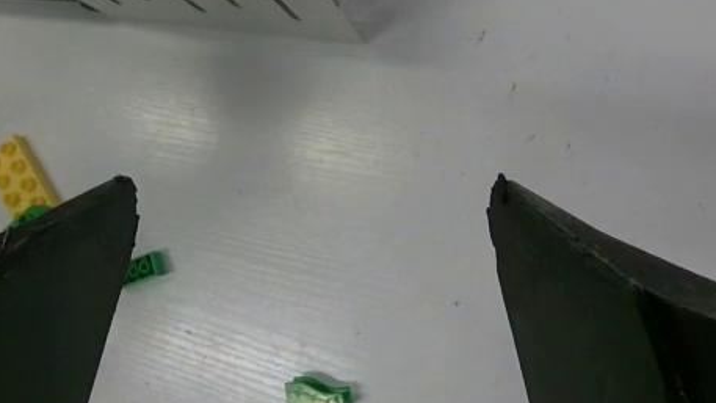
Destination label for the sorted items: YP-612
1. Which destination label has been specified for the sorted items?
YP-612
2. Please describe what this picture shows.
The picture shows two dark gripper fingers above a pale surface on which a few yellow and green toy bricks lie, with a white object bearing dark marks at the top edge.
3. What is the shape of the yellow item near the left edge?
It is rectangular, with round studs on its top.
4. distance camera the small green lego at (321, 399)
33.3 centimetres
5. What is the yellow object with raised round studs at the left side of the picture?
It is a toy building brick.
